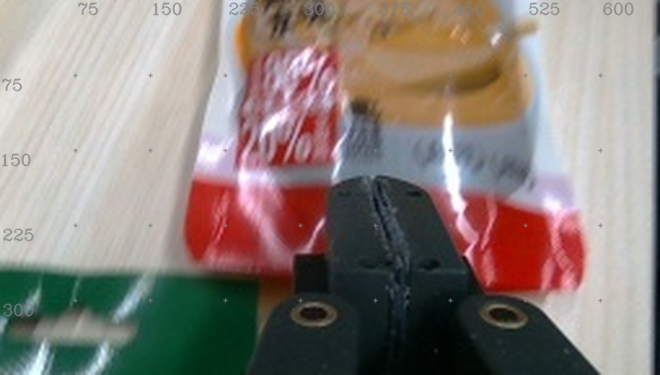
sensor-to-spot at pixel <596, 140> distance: 16 cm
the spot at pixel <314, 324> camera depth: 6 cm
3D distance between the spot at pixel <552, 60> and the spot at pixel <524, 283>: 7 cm
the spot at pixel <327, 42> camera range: 13 cm
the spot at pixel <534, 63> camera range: 16 cm
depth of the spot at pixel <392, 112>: 13 cm
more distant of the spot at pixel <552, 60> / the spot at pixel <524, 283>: the spot at pixel <552, 60>
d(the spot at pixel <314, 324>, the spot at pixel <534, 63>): 13 cm
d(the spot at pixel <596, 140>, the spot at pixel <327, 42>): 8 cm
